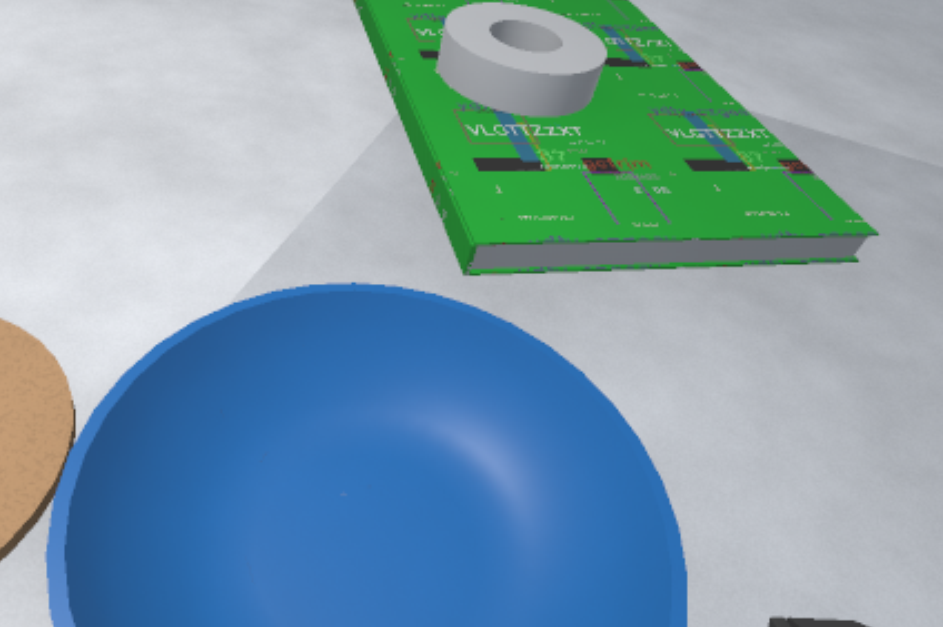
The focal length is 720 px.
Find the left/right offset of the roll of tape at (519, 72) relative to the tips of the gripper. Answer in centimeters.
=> 5.1 to the right
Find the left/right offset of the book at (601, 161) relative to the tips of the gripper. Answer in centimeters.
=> 8.3 to the right
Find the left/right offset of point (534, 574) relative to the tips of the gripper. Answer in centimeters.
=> 3.8 to the right
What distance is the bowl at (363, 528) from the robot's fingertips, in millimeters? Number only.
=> 84
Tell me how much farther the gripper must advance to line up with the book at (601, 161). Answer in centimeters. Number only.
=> 21.9
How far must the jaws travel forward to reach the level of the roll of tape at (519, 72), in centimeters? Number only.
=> 23.4
